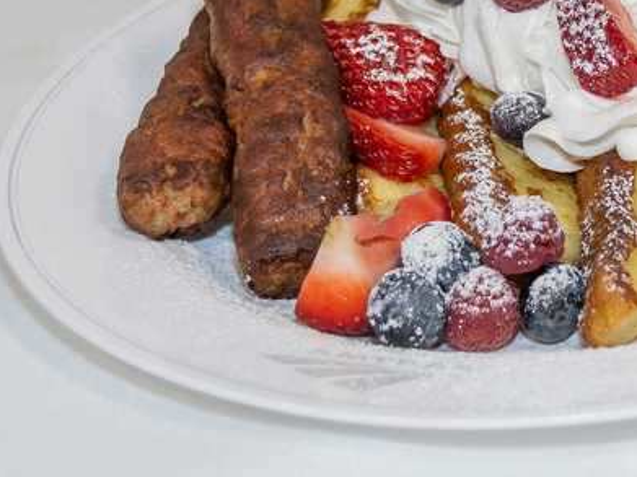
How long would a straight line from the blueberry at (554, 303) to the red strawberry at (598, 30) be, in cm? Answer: roughly 7.4 centimetres
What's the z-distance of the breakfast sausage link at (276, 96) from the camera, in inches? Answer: roughly 21.6 inches
